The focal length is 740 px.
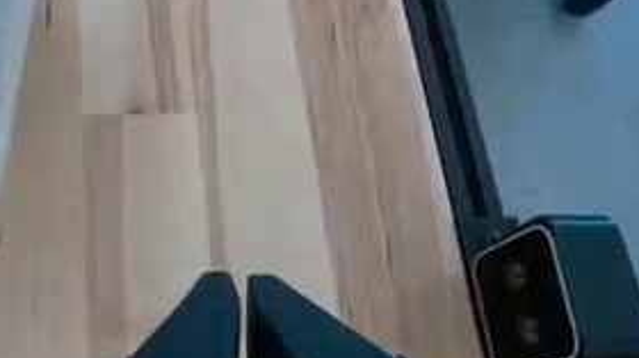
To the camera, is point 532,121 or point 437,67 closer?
point 437,67

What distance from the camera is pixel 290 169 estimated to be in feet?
0.934

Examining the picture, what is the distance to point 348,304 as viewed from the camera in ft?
0.882

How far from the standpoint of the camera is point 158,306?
0.816ft

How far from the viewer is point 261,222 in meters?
0.272

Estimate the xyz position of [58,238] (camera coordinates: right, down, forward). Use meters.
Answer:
(-0.092, 0.021, 0.248)

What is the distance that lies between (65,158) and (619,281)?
0.186m

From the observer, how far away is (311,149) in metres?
0.291

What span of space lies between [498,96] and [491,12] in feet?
0.573

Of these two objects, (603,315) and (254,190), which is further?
(254,190)

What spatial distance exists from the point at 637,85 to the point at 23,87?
1322 millimetres

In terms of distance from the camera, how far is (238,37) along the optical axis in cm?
30.3

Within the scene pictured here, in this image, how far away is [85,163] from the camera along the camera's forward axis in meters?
0.262

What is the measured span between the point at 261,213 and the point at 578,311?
0.353 feet

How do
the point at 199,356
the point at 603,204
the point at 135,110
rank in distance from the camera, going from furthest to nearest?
the point at 603,204, the point at 135,110, the point at 199,356

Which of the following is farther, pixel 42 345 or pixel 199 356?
pixel 42 345

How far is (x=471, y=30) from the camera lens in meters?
1.369

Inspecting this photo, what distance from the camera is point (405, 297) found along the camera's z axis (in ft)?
0.907

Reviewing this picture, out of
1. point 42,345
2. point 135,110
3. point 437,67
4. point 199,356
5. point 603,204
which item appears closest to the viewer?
point 199,356

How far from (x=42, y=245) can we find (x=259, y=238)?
0.078 metres

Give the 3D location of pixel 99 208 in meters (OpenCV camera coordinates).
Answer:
(-0.079, 0.011, 0.257)

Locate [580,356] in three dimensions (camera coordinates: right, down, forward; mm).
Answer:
(73, 51, 230)

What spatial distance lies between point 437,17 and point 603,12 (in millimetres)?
1236
